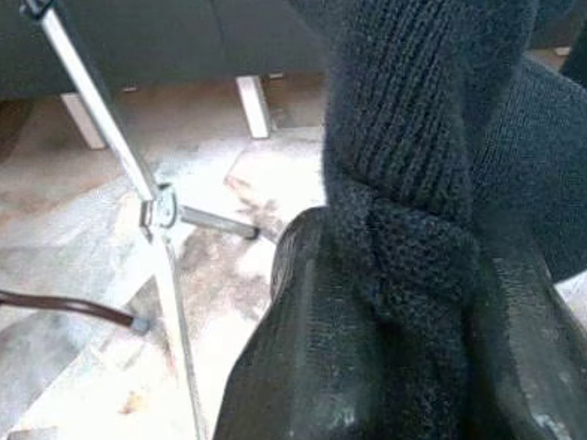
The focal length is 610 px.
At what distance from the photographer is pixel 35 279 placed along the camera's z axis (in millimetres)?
1187

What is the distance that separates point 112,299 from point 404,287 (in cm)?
111.1

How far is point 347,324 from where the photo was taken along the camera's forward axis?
2.41 inches

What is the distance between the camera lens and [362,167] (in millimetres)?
66

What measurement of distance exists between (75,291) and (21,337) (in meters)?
0.113

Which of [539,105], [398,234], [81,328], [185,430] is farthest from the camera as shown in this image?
[81,328]

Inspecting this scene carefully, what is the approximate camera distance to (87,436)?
3.099 feet

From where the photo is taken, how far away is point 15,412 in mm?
997

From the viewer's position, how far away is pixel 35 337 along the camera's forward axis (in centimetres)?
109.4

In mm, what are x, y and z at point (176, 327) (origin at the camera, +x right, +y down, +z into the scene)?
(-151, 141, 822)

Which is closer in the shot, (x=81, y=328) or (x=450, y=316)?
(x=450, y=316)

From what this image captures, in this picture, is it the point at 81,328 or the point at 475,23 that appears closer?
the point at 475,23

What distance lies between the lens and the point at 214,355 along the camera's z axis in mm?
1002

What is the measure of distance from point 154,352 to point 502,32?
3.329 feet

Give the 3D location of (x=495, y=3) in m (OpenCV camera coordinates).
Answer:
(0.022, -0.024, 0.064)

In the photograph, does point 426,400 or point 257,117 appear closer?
point 426,400

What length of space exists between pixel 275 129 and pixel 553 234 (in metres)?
1.293

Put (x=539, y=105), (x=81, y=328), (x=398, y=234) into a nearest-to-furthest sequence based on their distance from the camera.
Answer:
(x=398, y=234)
(x=539, y=105)
(x=81, y=328)

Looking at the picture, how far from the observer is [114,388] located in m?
0.991

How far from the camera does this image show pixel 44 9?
0.575 meters

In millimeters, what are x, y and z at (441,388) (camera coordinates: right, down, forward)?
(15, 17, 61)

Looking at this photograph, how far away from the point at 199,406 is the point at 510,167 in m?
0.831
